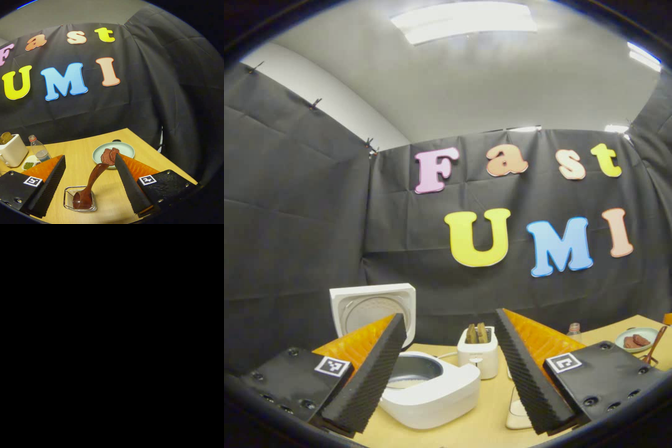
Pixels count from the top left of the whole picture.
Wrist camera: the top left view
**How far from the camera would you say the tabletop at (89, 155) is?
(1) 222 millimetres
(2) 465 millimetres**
(2) 465 millimetres

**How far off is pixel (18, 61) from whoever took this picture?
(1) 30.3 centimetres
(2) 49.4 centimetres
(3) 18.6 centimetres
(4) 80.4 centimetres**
(2) 49.4 centimetres

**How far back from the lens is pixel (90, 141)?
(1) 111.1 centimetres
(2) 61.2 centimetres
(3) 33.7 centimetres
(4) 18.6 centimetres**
(2) 61.2 centimetres

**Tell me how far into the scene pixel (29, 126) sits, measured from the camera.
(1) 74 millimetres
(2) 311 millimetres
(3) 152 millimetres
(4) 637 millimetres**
(4) 637 millimetres

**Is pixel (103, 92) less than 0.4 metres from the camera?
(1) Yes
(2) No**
(2) No

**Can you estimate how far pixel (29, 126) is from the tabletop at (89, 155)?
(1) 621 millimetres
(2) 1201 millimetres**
(1) 621 millimetres

